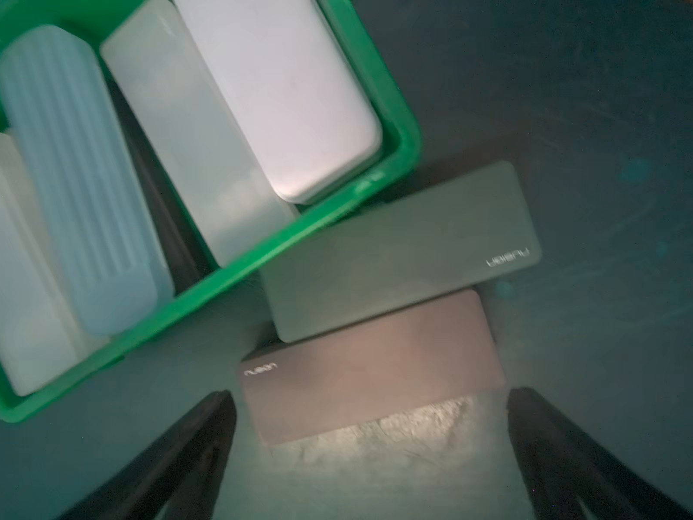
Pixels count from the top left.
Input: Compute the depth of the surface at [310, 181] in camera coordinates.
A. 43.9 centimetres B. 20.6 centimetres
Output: B
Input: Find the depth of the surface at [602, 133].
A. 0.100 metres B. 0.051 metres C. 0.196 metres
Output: C
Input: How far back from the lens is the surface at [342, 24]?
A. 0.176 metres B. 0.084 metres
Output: A
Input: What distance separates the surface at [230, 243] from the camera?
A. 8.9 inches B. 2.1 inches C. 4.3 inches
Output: A
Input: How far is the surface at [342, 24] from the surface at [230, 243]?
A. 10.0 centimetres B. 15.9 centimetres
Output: B
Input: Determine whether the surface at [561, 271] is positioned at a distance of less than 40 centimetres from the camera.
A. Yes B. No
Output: A
